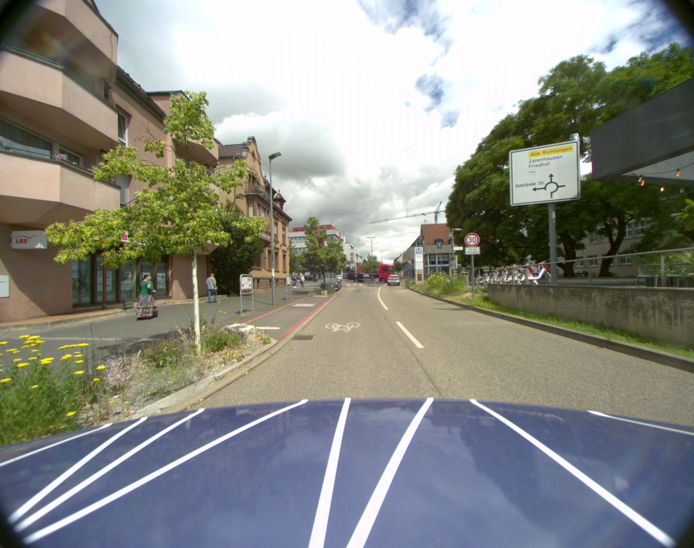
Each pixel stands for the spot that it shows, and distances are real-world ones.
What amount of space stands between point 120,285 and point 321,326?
385 inches

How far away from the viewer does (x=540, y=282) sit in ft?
30.6

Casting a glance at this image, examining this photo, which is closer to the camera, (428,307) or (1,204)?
(1,204)

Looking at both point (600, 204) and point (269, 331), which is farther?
point (600, 204)

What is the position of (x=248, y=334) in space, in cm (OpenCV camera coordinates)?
(-227, 132, 556)

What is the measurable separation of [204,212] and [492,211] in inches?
958

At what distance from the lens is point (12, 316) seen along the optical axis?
7125mm

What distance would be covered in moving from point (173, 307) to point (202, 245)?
1083 centimetres

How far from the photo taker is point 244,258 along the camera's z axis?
17136 mm

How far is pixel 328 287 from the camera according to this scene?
24.7 meters

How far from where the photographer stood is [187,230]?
4.07 meters

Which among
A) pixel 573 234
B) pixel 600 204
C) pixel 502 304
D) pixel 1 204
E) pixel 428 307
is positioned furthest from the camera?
pixel 600 204

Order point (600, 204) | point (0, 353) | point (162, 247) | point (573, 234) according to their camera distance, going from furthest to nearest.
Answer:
1. point (600, 204)
2. point (573, 234)
3. point (0, 353)
4. point (162, 247)

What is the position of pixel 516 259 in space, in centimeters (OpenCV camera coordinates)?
(2843, -294, 4131)

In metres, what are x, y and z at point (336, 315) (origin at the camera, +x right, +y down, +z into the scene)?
(-0.50, 1.68, 10.50)

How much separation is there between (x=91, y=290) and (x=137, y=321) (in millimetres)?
3444

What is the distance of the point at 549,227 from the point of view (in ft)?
55.4

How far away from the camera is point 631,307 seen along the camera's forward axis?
15.9 feet

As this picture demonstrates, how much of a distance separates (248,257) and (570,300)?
1739 cm

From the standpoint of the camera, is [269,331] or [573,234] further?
[573,234]

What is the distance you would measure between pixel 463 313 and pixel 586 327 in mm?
3909

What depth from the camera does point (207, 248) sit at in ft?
14.2

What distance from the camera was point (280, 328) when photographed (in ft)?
25.8
